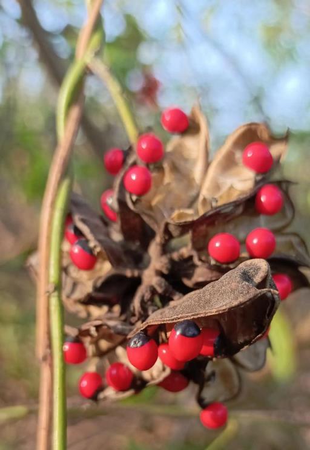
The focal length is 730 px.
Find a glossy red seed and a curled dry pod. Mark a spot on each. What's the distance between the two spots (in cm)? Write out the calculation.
Glossy red seed: at (185, 340), depth ≈ 12.7 cm
Curled dry pod: at (227, 306), depth ≈ 11.7 cm
Difference across the image ≈ 0.9 cm
Depth difference = 12.7 - 11.7 = 1.0 cm
Straight-line distance = √(difference across the image² + depth difference²) = √(0.9² + 1.0²) = 1.3 cm
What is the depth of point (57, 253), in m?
0.15
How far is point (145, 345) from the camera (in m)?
0.13
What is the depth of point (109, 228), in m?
0.17
